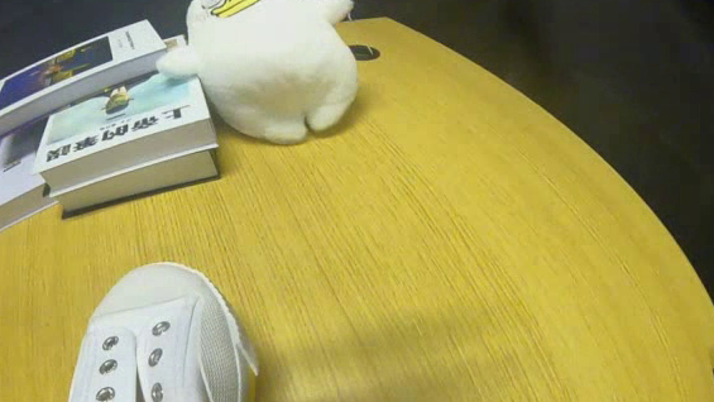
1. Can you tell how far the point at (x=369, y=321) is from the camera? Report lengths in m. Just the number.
0.267
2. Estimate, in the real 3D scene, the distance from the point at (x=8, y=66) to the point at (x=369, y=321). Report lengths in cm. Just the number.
73.0
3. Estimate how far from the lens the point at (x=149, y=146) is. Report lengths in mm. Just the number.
313
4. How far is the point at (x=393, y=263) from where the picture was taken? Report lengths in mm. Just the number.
302
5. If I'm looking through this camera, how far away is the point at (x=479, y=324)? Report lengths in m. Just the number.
0.270
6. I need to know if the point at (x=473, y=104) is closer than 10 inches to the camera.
no
